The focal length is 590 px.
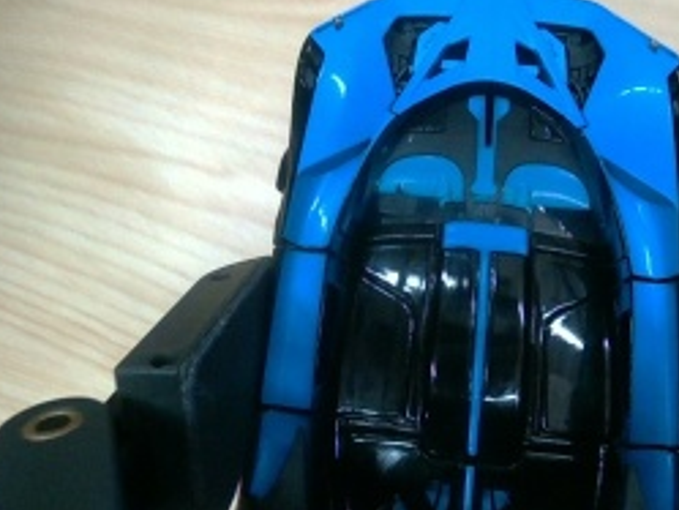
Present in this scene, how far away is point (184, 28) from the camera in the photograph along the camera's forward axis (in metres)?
0.27

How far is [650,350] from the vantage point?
0.255ft

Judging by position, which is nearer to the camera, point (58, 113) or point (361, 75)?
point (361, 75)

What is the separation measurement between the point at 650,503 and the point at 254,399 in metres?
0.05

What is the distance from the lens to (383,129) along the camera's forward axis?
0.297ft

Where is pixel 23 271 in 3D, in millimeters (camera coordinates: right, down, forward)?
(-114, 6, 229)

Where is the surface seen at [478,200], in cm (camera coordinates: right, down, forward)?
(2.1, -0.8, 8.7)

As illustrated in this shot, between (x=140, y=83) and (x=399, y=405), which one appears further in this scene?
(x=140, y=83)

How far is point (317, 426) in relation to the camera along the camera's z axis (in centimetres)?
8.1

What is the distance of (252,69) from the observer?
25.2 cm

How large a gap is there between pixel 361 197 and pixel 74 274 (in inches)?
6.63

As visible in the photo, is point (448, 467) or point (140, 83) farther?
point (140, 83)

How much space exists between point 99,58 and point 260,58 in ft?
0.23

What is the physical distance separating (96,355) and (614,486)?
182 mm

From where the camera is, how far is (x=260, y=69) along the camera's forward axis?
252 mm

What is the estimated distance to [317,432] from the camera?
81 mm

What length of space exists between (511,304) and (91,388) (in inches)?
6.70

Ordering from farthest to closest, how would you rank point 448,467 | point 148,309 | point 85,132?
1. point 85,132
2. point 148,309
3. point 448,467

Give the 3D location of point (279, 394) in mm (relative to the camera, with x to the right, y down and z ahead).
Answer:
(-8, 19, 83)

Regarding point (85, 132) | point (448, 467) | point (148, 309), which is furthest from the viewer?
point (85, 132)

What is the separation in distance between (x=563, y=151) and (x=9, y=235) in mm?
215

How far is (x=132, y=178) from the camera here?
0.24 m

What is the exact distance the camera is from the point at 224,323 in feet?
0.25
